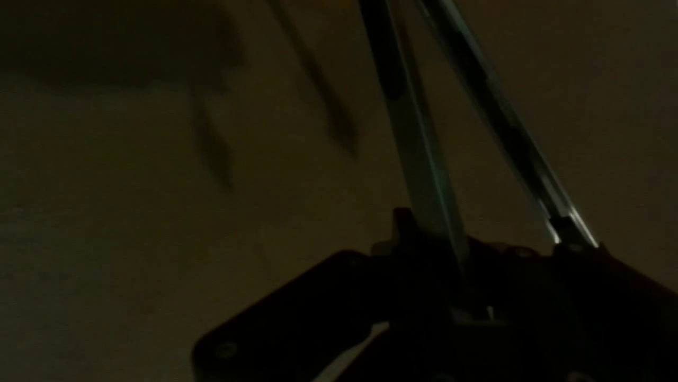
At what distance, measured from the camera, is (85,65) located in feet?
0.827

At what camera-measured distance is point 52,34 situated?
0.246 m

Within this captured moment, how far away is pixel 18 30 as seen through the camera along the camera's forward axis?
0.241 metres
